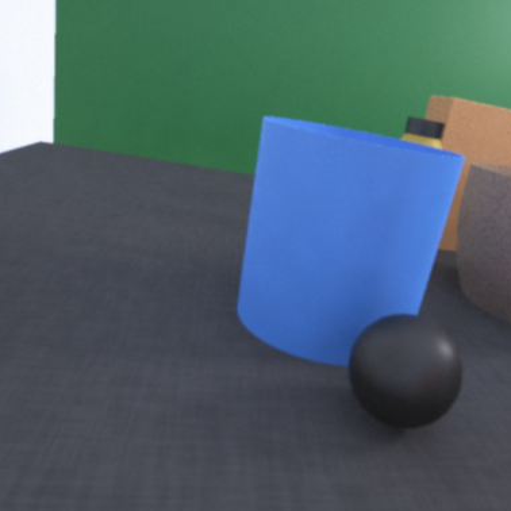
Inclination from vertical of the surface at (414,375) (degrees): 26
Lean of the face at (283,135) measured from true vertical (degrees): 0
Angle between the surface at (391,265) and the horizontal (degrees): 89
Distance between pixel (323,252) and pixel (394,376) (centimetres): 6
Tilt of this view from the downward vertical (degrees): 71
